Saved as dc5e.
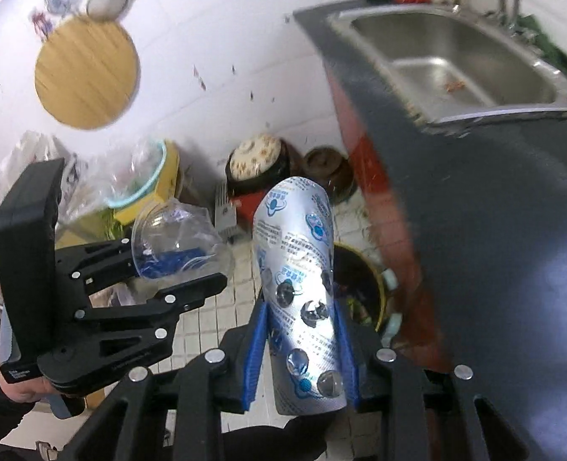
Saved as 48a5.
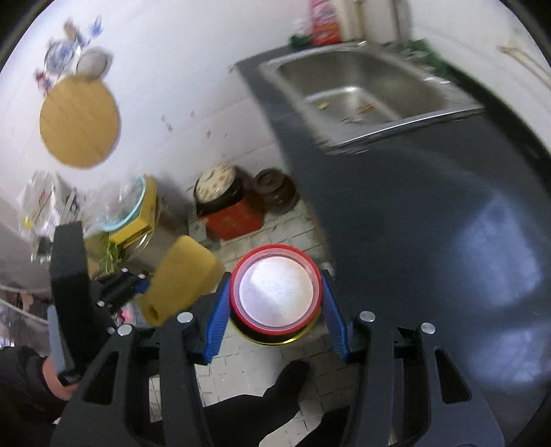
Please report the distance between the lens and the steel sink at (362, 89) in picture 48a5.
56.0 cm
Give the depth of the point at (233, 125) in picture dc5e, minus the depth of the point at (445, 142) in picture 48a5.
75.7 cm
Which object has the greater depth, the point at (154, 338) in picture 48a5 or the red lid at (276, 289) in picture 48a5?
the red lid at (276, 289) in picture 48a5
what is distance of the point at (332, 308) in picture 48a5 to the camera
8.6 cm
